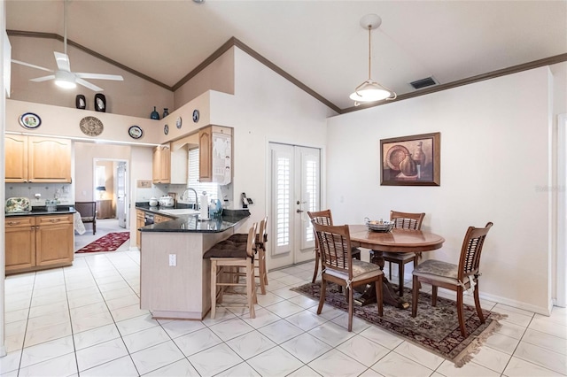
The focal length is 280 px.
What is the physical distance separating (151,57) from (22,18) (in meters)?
1.84

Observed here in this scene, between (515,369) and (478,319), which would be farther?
(478,319)

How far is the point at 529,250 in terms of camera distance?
3078 mm

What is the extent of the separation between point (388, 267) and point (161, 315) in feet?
10.6

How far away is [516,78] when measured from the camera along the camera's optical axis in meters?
3.15

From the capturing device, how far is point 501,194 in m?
3.26

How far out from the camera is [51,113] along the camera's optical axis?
4.73 metres

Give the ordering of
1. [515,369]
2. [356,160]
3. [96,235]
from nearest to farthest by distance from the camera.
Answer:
[515,369] → [356,160] → [96,235]

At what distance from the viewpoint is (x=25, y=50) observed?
4.77 meters

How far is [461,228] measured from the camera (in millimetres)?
3594

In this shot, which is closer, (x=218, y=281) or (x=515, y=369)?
(x=515, y=369)

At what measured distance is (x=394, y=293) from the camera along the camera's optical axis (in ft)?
11.0

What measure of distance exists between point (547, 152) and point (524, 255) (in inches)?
44.8

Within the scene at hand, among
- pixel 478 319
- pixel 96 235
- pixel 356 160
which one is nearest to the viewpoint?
pixel 478 319

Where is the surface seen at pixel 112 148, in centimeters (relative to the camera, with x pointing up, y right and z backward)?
(129, -548, -900)

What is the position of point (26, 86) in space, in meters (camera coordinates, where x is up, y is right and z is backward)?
(1.74, -4.38, -4.77)

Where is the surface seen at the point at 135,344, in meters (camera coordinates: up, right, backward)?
(-1.34, -1.27, -2.40)

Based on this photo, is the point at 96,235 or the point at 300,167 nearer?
the point at 300,167

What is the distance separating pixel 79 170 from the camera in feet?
30.3

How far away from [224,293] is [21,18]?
5.23 metres

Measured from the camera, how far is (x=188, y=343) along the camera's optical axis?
241cm

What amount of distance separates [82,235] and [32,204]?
2723mm

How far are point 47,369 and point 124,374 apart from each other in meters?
0.61
